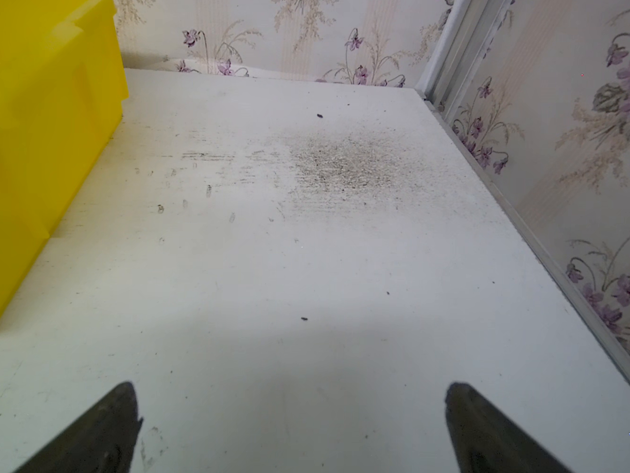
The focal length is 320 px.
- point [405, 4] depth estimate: 400 millimetres
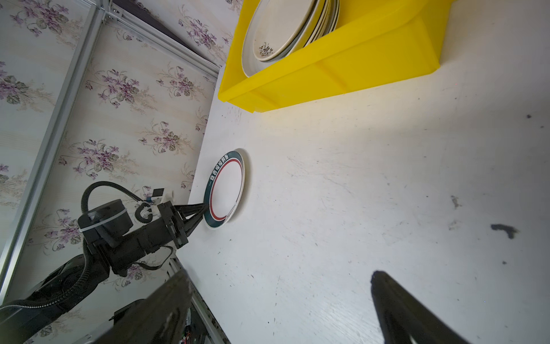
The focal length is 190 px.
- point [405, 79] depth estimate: 207 millimetres
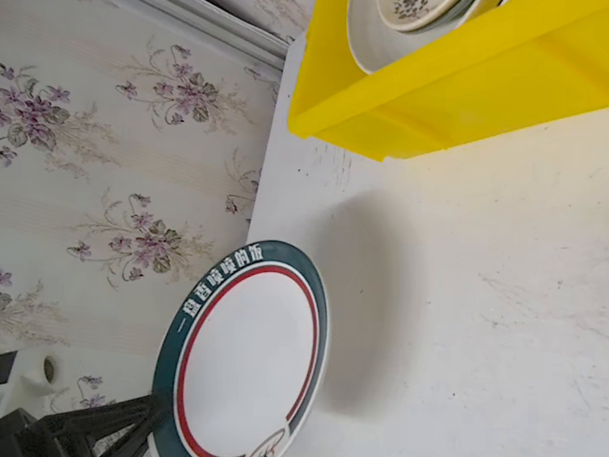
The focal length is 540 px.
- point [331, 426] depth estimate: 465 millimetres
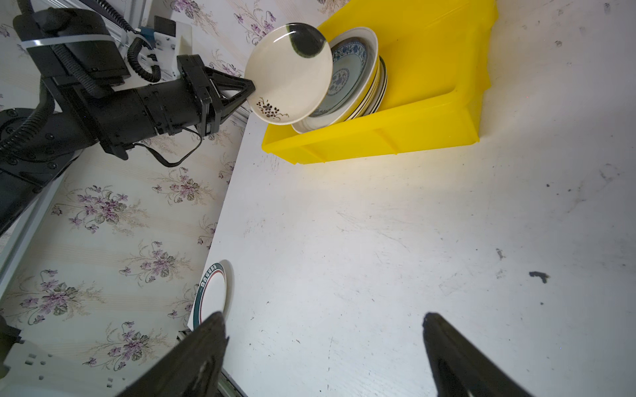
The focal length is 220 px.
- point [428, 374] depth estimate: 225 millimetres
